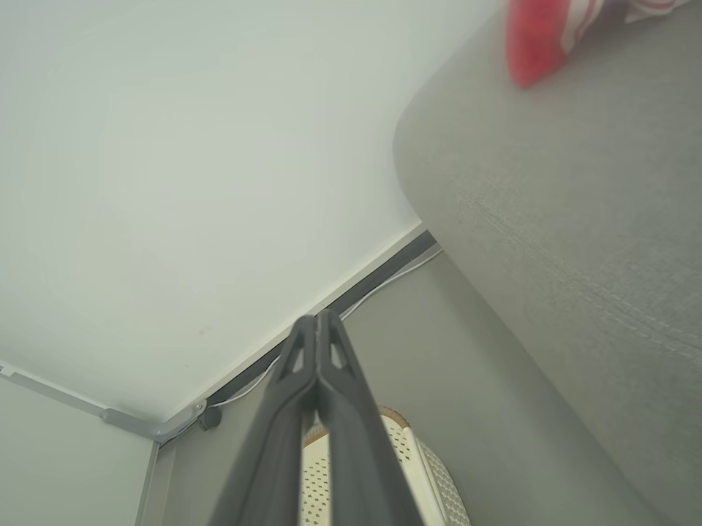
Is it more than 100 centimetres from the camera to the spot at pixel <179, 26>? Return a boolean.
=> False
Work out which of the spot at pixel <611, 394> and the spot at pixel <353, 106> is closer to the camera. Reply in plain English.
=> Comparing the spot at pixel <611, 394> and the spot at pixel <353, 106>, the smaller distance from the camera belongs to the spot at pixel <611, 394>.
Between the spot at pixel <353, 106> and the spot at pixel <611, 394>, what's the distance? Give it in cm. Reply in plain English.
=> The spot at pixel <353, 106> and the spot at pixel <611, 394> sit about 59.8 centimetres from each other.
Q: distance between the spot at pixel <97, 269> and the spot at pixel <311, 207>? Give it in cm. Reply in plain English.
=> The vector from the spot at pixel <97, 269> to the spot at pixel <311, 207> has a length of 47.5 centimetres.
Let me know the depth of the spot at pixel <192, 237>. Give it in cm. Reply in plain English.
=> Seen from the camera, the spot at pixel <192, 237> lies at a depth of 72.3 centimetres.
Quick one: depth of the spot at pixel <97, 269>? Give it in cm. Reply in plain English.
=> In camera coordinates, the spot at pixel <97, 269> has a depth of 70.6 centimetres.
